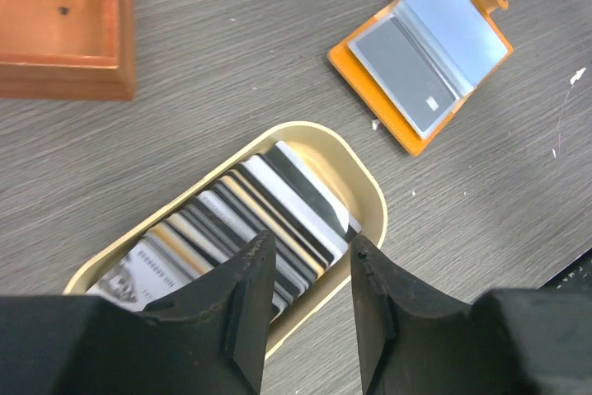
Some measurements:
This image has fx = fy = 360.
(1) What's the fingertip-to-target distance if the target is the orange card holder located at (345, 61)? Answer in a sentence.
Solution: The distance from the fingertips to the orange card holder is 16.9 cm.
